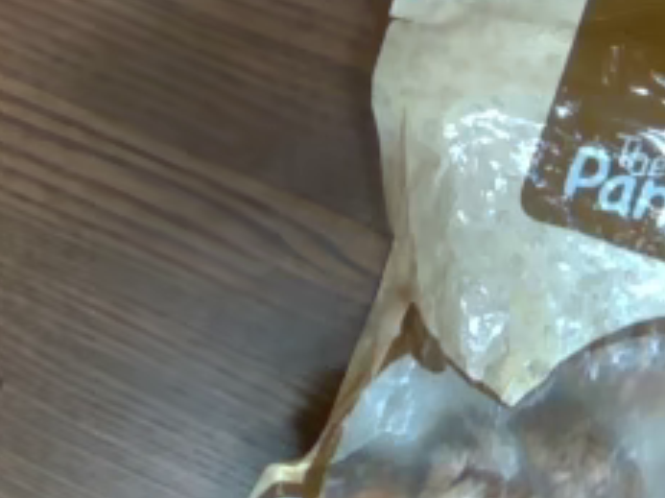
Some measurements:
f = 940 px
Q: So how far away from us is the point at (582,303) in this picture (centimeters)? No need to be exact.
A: It's roughly 23 centimeters from the lens.
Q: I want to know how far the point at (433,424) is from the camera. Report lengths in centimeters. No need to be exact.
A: Approximately 25 centimeters.
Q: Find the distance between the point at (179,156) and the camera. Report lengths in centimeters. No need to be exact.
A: Somewhere near 28 centimeters.
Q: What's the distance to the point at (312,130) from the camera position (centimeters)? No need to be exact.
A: The camera is 27 centimeters from the point at (312,130).
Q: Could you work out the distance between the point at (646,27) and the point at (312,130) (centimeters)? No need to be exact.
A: Somewhere around 10 centimeters.
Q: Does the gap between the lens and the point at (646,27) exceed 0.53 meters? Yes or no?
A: no
